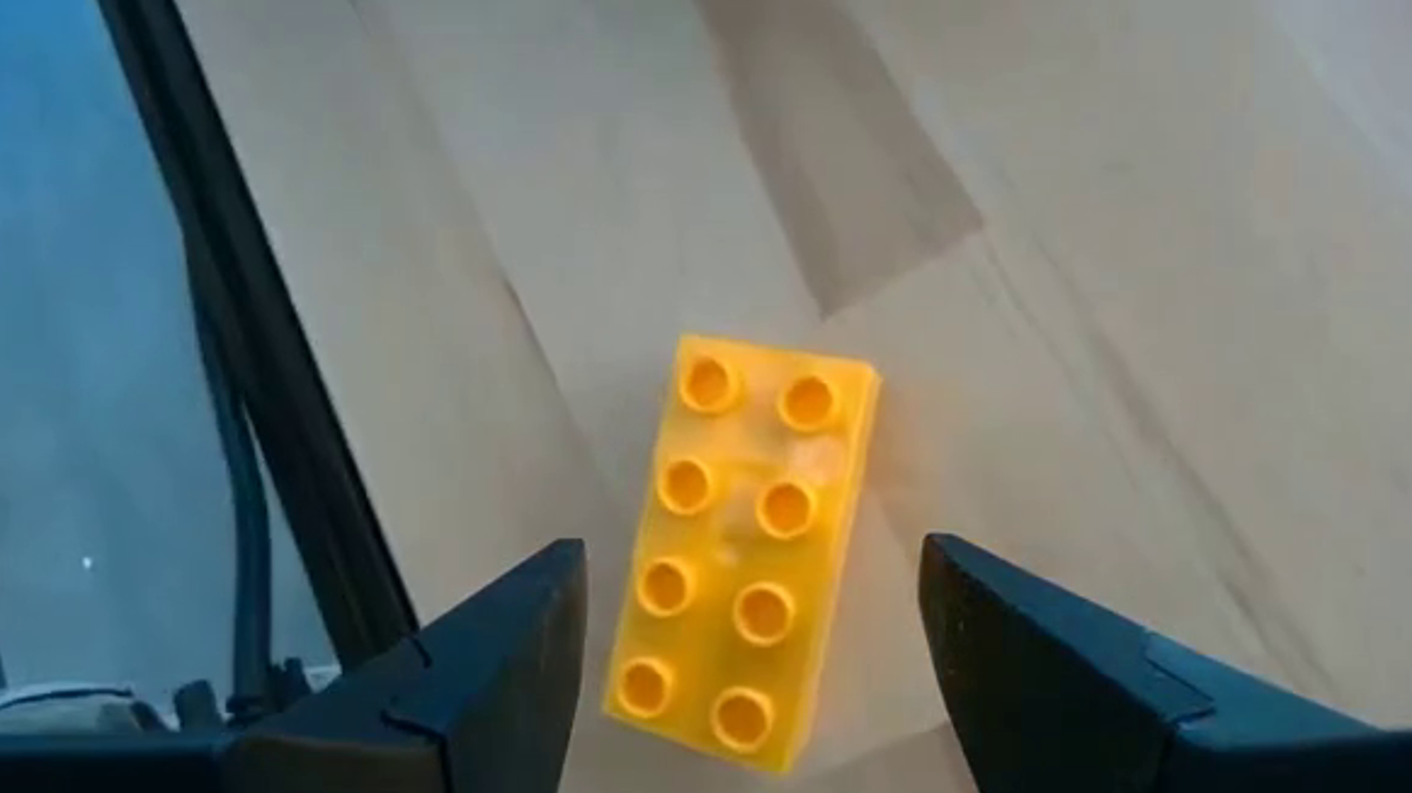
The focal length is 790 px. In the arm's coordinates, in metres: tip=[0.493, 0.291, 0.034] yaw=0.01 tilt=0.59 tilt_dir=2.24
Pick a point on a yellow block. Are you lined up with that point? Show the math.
Yellow block: pixel (743, 551)
Going straight down, the gripper lands at: (778, 562)
Gap right in the image ≈ -0.005 m
Gap up in the image ≈ 0.002 m
Image right, in the arm's axes = (cos(yaw), sin(yaw)) = (cos(0.01), sin(0.01)) = (1.000, 0.010)
Image up, in the arm's axes = (-sin(yaw), cos(yaw)) = (-0.010, 1.000)
Move = gap right × image right + gap up × image up = -0.005 × (1.000, 0.010) + 0.002 × (-0.010, 1.000) = (-0.005, 0.002) m
New position = tip + move = (0.493, 0.291) + (-0.005, 0.002) = (0.488, 0.293) m
Distance to move = √((-0.005)² + 0.002²) = 0.005 m
Lined up (within 0.02 m)? 0.005 < 0.02, so yes
